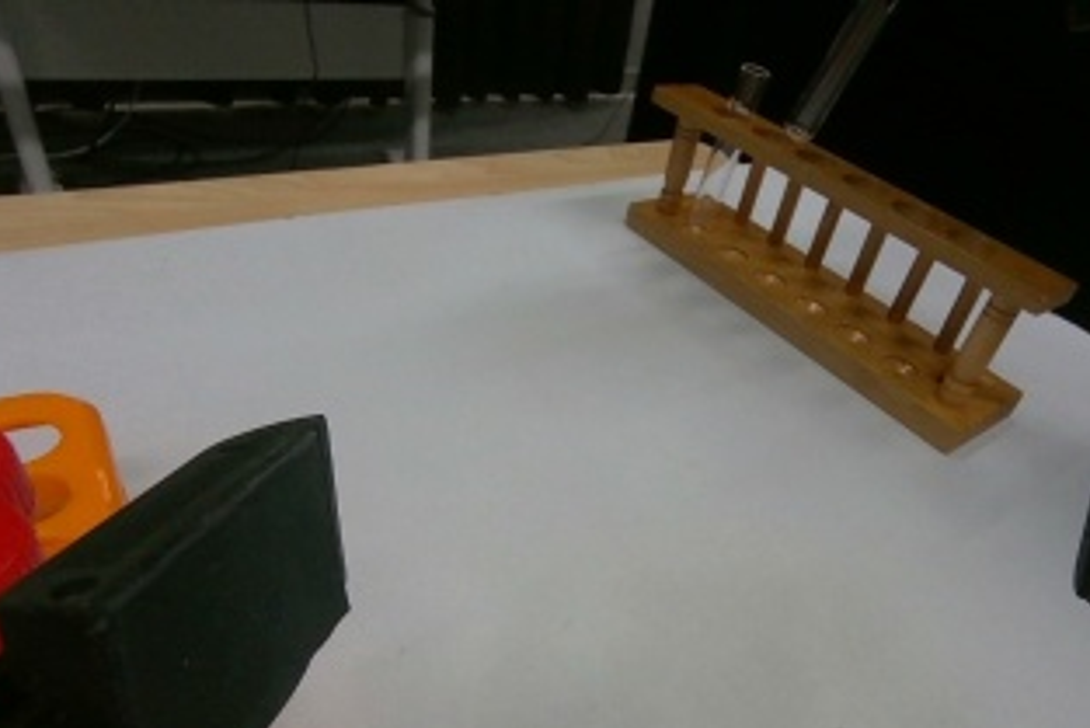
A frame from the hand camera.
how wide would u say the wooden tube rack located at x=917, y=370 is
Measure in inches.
3.5 inches
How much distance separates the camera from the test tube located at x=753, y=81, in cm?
39.1 centimetres
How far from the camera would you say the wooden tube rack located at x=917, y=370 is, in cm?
37.8 centimetres
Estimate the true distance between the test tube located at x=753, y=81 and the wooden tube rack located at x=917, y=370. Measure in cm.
17.2 centimetres
